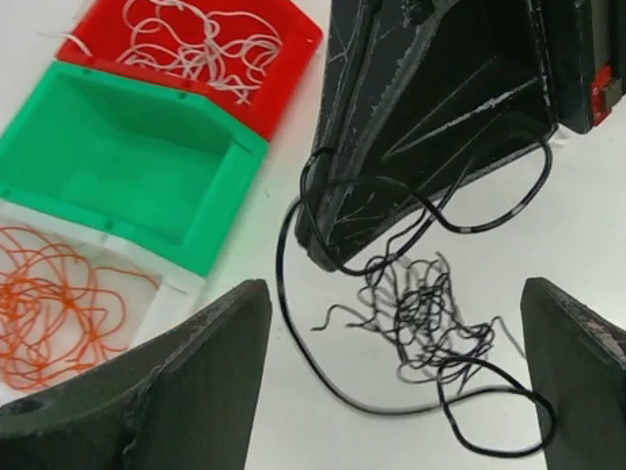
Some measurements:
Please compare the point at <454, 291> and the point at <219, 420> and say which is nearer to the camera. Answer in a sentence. The point at <219, 420> is in front.
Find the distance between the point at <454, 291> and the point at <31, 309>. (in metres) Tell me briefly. Just about 0.330 m.
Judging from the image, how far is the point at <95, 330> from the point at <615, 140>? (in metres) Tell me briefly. approx 0.441 m
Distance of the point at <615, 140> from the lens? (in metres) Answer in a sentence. It's 0.452 m away.
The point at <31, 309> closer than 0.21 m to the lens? no
